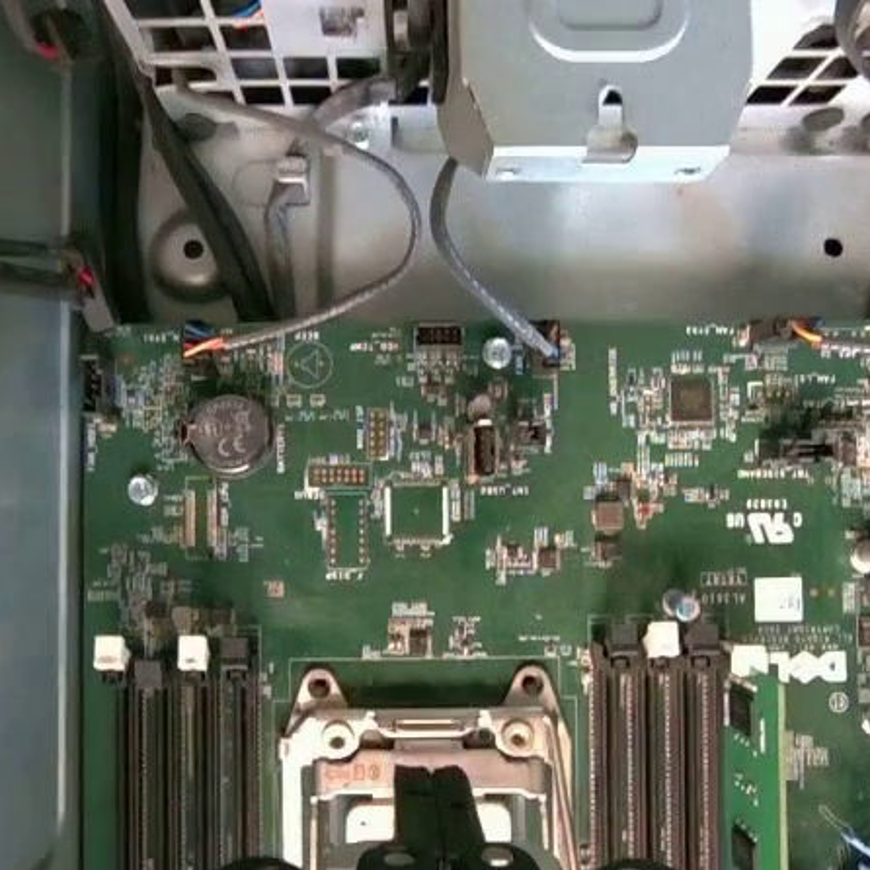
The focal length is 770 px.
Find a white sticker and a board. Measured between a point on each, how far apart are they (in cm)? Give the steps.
White sticker: pixel (775, 595), depth ≈ 20.5 cm
Board: pixel (402, 547), depth ≈ 20.5 cm
Offset across the image ≈ 10.0 cm
Depth offset = 20.5 − 20.5 = 0.0 cm
Distance = √(offset across the image² + depth offset²) = √(10.0² + 0.0²) = 10.0 cm
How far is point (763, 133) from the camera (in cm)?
22.4
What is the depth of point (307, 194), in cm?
22.4
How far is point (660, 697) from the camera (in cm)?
19.9
